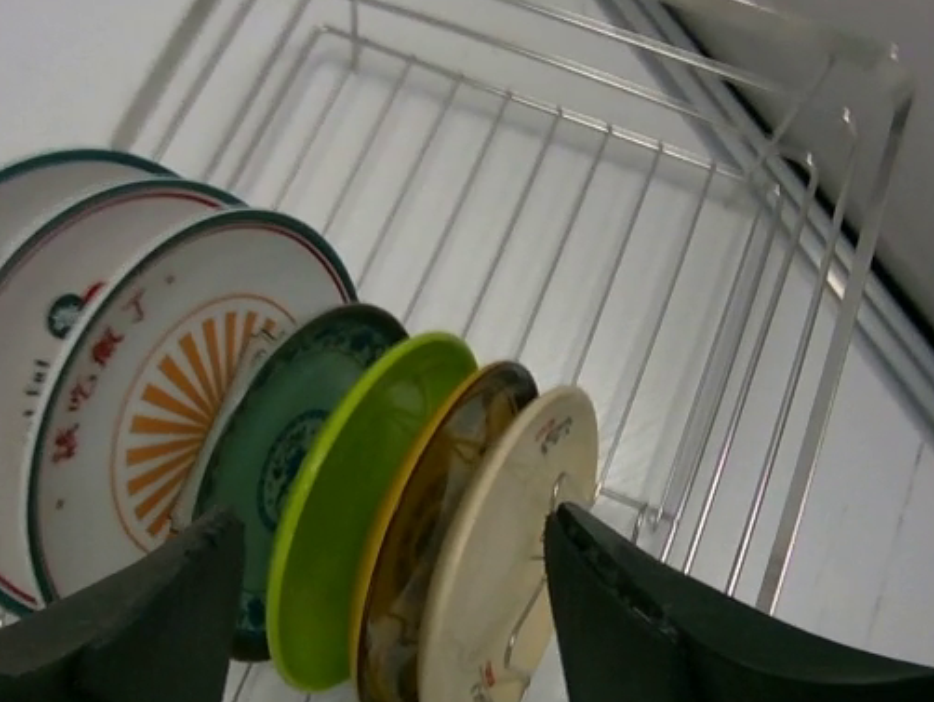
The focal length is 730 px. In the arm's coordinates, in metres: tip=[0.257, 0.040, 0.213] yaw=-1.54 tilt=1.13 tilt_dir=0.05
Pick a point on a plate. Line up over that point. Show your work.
Plate: pixel (369, 432)
Spot straight below the gripper: (405, 558)
Error right in the image: about -0.012 m
Error up in the image: about 0.042 m
Image right, in the arm's axes = (cos(yaw), sin(yaw)) = (cos(-1.54), sin(-1.54)) = (0.031, -1.000)
Image up, in the arm's axes = (-sin(yaw), cos(yaw)) = (1.000, 0.031)
Move = error right * image right + error up * image up = -0.012 * (0.031, -1.000) + 0.042 * (1.000, 0.031) = (0.042, 0.013) m
Target = tip + move = (0.257, 0.040) + (0.042, 0.013) = (0.299, 0.053) m
Length of the move = sqrt(0.042^2 + 0.013^2) = 0.044 m
Lined up before the move (within 0.02 m)? 0.044 >= 0.02, so no
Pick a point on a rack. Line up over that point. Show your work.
Rack: pixel (507, 172)
Spot straight below the gripper: (405, 558)
Error right in the image: about 0.057 m
Error up in the image: about 0.225 m
Image right, in the arm's axes = (cos(yaw), sin(yaw)) = (cos(-1.54), sin(-1.54)) = (0.031, -1.000)
Image up, in the arm's axes = (-sin(yaw), cos(yaw)) = (1.000, 0.031)
Move = error right * image right + error up * image up = 0.057 * (0.031, -1.000) + 0.225 * (1.000, 0.031) = (0.227, -0.050) m
Target = tip + move = (0.257, 0.040) + (0.227, -0.050) = (0.484, -0.010) m
Length of the move = sqrt(0.227^2 + (-0.050)^2) = 0.232 m
Lined up before the move (within 0.02 m)? 0.232 >= 0.02, so no
